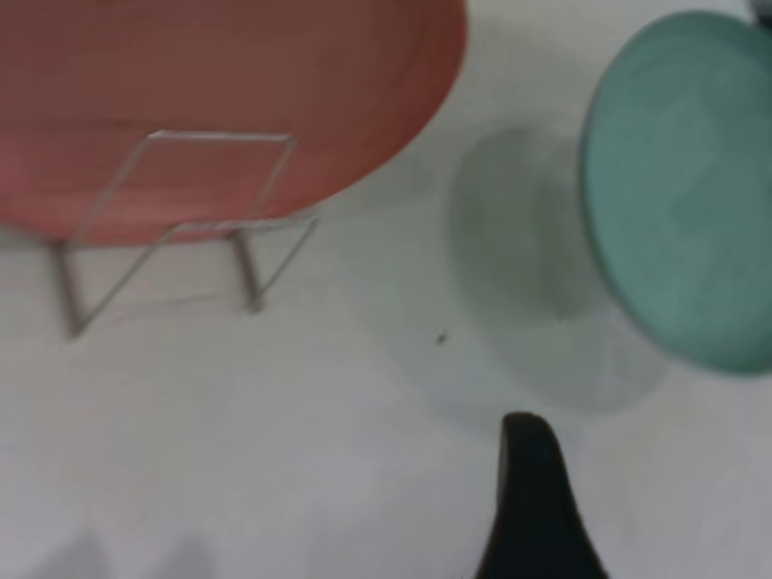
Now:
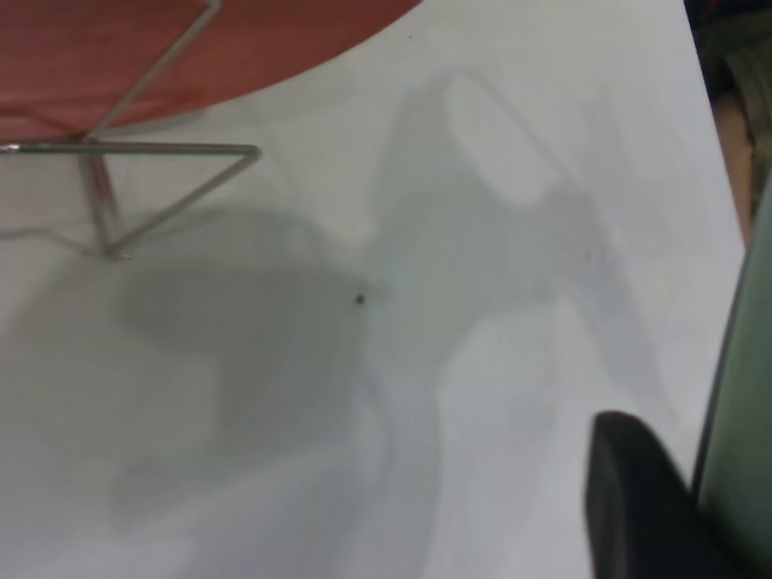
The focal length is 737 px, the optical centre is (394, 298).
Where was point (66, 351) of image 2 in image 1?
[251, 396]
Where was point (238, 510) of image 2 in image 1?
[353, 503]
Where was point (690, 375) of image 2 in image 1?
[744, 441]
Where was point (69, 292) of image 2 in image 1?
[252, 363]
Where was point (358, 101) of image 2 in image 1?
[427, 244]
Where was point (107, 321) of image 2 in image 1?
[273, 380]
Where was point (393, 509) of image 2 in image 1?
[466, 518]
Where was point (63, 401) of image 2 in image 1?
[249, 424]
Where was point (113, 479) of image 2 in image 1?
[277, 473]
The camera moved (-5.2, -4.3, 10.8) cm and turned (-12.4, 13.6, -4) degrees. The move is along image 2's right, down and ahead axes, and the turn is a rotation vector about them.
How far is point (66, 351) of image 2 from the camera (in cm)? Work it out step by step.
Match in image 1: (251, 396)
Lens distortion: small
With the camera's turn undone = (251, 396) rotated by (12.4, -13.6, 4) degrees = (56, 219)
Shift in y = 219 - 351 = -132 px
Pixels from centre = 219 - 298 = -79 px
Depth = (focal length * move down - pixels from centre * move ahead) / shift = (737 * (-4.3) - (-79) * 10.8) / (-132) = (-3169.1 - (-853.2)) / (-132) = -2315.9 / (-132) = 17.5 cm
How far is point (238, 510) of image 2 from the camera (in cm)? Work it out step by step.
Match in image 1: (353, 503)
Lens distortion: small
With the camera's turn undone = (353, 503) rotated by (12.4, -13.6, 4) degrees = (167, 334)
Shift in y = 334 - 510 = -176 px
Pixels from centre = 334 - 298 = 36 px
Depth = (focal length * move down - pixels from centre * move ahead) / shift = (737 * (-4.3) - 36 * 10.8) / (-176) = (-3169.1 - 388.8) / (-176) = -3557.9 / (-176) = 20.2 cm
